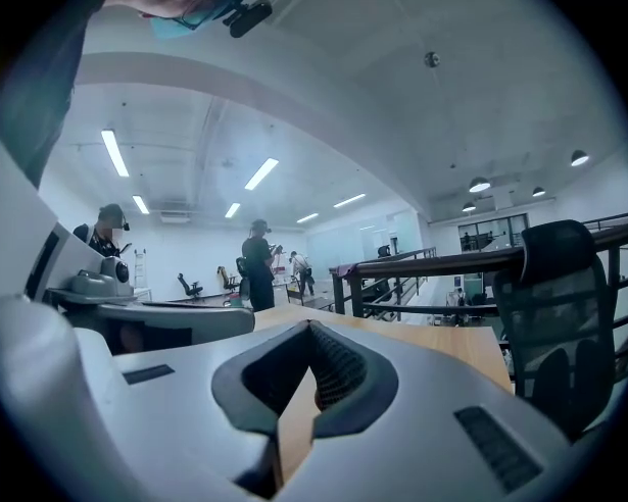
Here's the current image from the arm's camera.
I want the one farther from the camera, the spot at pixel column 415, row 244 or the spot at pixel column 206, row 135.
(1) the spot at pixel column 415, row 244 (2) the spot at pixel column 206, row 135
1
Could you estimate how far the spot at pixel column 397, row 264 is from the camera?
(1) 0.64 meters (2) 0.30 meters
1
Is the distance from the camera to the spot at pixel column 380, row 324 smaller than the distance from the camera to the spot at pixel column 350, row 272?
(1) No (2) Yes
2
How far does the camera sit from the spot at pixel column 423, row 211?
(1) 6.15 meters (2) 3.22 meters (3) 11.72 meters
2
Measure the spot at pixel column 350, row 272 to the spot at pixel column 415, row 244, straight line.
(1) 0.86 meters (2) 3.40 meters (3) 6.76 meters (4) 1.71 meters
2
Depth reading at the spot at pixel column 384, row 174?
(1) 0.33 meters (2) 0.59 meters (3) 1.06 meters (4) 1.89 meters
4
